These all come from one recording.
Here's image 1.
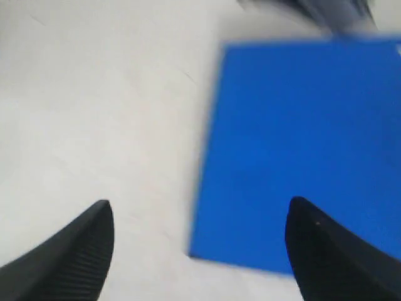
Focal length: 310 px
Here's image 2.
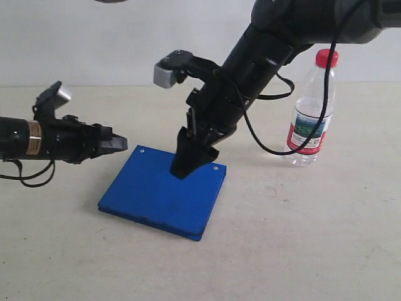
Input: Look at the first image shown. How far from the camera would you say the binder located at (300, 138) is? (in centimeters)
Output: About 24 cm.
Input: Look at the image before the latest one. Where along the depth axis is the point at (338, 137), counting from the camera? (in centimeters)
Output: About 24 cm.
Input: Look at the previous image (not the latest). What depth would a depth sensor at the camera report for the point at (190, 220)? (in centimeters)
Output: About 25 cm.
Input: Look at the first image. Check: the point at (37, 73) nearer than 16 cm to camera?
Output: No.
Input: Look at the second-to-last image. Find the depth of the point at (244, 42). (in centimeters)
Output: About 28 cm.
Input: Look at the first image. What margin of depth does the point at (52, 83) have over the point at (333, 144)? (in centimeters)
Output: About 8 cm.
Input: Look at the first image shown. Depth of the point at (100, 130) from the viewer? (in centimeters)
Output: About 29 cm.
